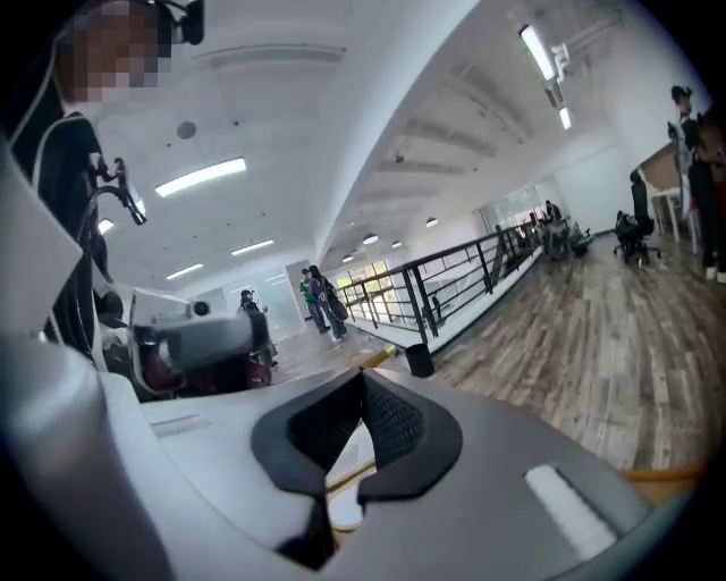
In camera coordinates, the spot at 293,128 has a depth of 204.2cm.
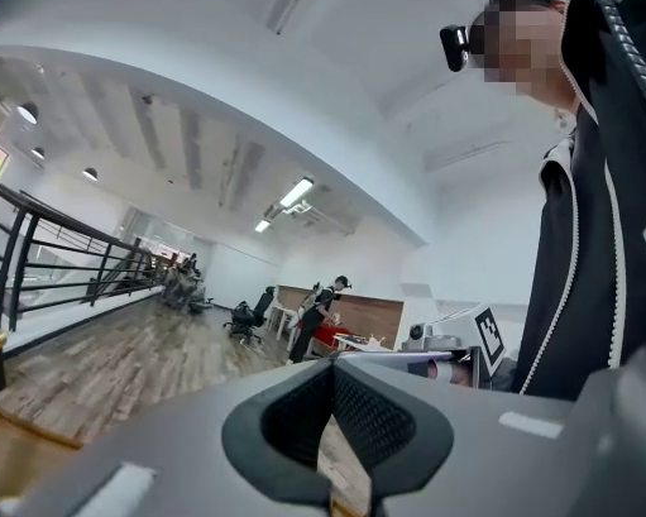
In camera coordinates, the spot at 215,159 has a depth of 401.1cm.
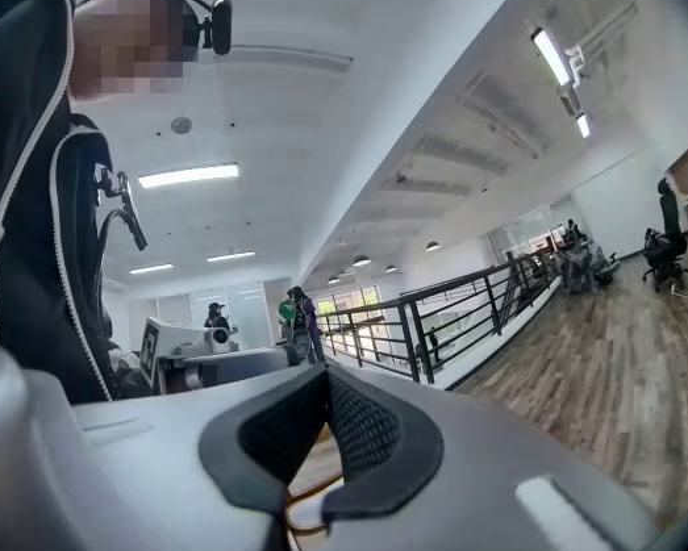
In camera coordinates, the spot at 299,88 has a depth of 178.5cm.
